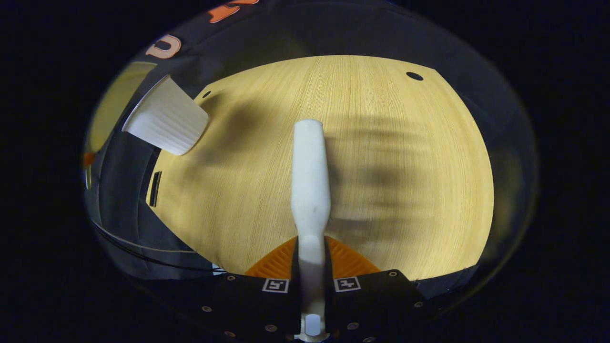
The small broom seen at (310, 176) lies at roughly 12 cm from the camera.
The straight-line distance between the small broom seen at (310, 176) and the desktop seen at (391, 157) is 12 cm.
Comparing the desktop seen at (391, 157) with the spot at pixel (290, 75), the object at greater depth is the spot at pixel (290, 75).
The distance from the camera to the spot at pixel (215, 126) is 27 cm.
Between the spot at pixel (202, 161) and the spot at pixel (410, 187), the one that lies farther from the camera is the spot at pixel (202, 161).
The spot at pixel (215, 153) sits 25 cm from the camera.
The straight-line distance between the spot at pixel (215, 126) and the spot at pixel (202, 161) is 9 cm.
